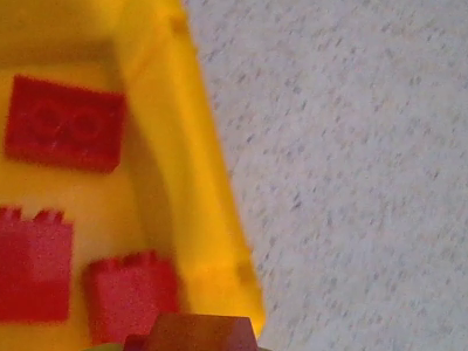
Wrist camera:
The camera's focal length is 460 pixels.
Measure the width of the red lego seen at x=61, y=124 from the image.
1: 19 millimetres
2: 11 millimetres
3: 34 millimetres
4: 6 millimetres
3
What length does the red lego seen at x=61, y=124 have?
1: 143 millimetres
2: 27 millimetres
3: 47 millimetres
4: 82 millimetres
3
